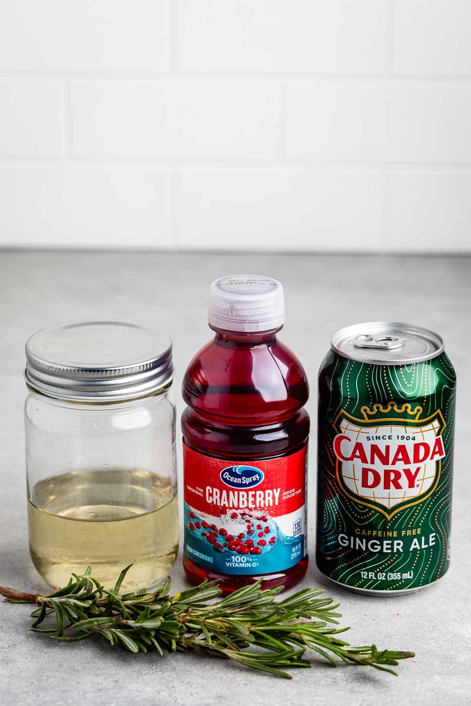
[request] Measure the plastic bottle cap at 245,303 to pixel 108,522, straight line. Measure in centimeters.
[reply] 13 cm.
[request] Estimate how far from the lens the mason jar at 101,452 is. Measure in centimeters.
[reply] 70 cm.
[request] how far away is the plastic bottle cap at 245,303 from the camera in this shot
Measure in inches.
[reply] 26 in.
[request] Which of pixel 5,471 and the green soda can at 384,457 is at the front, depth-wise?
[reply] The green soda can at 384,457.
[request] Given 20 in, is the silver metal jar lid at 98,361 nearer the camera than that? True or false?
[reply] False.
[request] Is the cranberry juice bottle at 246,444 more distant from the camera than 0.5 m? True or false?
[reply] True.
